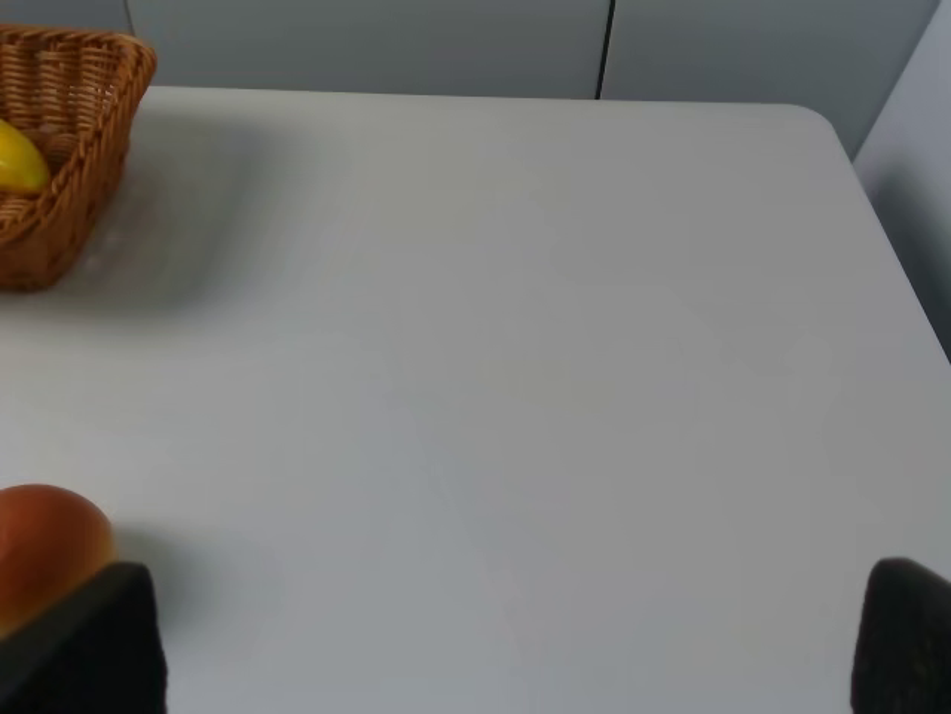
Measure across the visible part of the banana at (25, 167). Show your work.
Physical size ≈ 3.3 cm
Opposite edges: (25, 136), (25, 194)
Size in the image = 194 - 136 = 58 px
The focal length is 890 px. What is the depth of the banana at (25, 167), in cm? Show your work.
Distance = focal length × physical size / size in the image = 890 × 3.3 / 58 = 50.6 cm
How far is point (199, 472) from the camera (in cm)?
43.2
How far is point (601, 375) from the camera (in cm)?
48.4
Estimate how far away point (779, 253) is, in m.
0.56
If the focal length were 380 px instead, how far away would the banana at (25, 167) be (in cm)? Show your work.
Distance = focal length × physical size / size in the image = 380 × 3.3 / 58 = 21.6 cm
